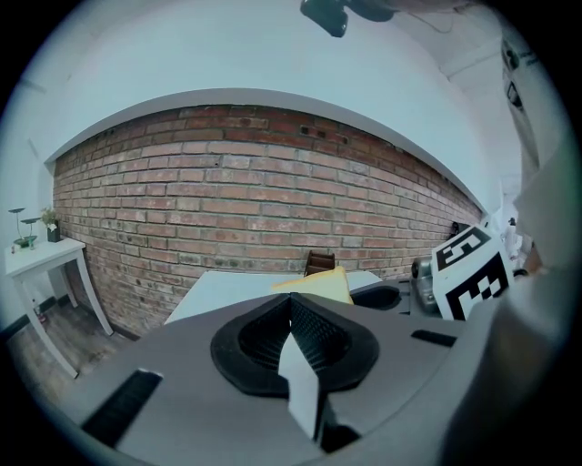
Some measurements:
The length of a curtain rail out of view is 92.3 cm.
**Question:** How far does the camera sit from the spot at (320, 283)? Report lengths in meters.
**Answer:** about 0.165 m

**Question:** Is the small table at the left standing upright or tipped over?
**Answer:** It is standing upright on its legs.

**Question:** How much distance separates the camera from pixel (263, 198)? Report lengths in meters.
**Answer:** about 0.521 m

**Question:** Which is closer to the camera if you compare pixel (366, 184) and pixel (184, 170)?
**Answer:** pixel (184, 170)

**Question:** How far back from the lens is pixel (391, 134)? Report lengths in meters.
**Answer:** about 0.453 m

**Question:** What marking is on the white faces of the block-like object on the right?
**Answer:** They carry black, blocky square patterns like printed visual markers.

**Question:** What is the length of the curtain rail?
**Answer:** 92.3 cm

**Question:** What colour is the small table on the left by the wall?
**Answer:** The small table on the left is white.

